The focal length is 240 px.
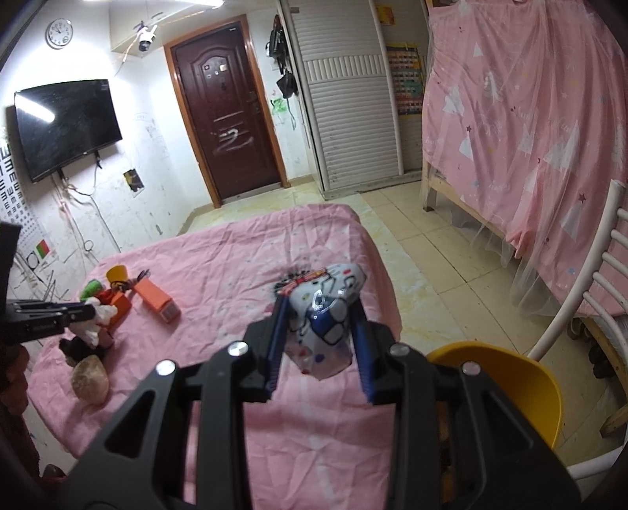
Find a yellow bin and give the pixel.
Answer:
[499,377]

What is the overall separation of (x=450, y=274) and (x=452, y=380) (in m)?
1.281

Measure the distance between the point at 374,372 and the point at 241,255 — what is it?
0.254 meters

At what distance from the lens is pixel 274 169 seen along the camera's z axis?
2560 millimetres

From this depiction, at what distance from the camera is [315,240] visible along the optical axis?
0.289 m

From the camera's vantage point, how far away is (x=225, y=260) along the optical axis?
0.297 m

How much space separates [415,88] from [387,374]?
234.6 centimetres

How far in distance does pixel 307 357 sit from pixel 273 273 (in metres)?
0.161

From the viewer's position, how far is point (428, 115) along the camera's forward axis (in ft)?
4.069

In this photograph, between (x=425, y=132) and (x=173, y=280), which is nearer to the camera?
(x=173, y=280)

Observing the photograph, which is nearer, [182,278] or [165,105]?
[182,278]

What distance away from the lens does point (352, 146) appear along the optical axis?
1877 mm

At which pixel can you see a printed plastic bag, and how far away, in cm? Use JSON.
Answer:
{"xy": [322, 346], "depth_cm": 10.4}

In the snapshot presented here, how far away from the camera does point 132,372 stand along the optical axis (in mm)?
175

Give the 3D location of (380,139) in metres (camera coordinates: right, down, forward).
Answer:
(0.570, -0.994, 1.861)

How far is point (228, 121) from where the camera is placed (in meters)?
2.178

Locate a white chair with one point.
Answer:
(590, 283)

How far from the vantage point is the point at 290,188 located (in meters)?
2.553

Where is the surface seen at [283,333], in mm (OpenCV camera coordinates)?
(-13, 34, 101)

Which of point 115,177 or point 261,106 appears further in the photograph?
point 261,106
